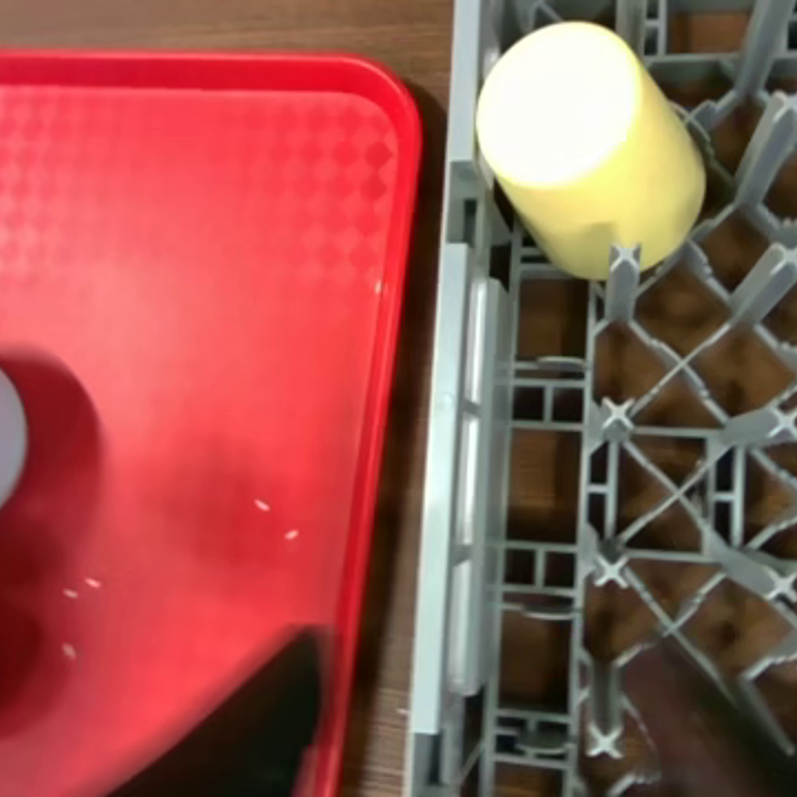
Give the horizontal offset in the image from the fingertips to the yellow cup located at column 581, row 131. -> Right 3.2 cm.
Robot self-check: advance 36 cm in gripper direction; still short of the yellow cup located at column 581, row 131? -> No.
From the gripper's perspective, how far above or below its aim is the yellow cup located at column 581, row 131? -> Up 5.2 cm.
